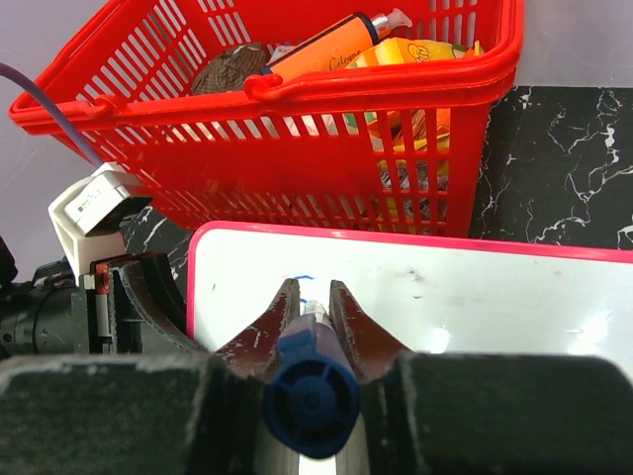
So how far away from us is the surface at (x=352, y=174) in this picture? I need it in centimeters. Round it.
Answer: about 32 cm
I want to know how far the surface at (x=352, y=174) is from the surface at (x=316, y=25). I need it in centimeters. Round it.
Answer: about 30 cm
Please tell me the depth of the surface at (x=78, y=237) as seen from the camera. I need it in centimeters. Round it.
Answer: about 28 cm
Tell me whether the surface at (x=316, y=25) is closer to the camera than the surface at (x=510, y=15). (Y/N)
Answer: N
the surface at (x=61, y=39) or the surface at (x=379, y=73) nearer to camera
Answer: the surface at (x=379, y=73)
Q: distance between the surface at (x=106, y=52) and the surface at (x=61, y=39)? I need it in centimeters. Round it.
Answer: about 21 cm
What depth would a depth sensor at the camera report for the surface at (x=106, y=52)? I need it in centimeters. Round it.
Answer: about 44 cm
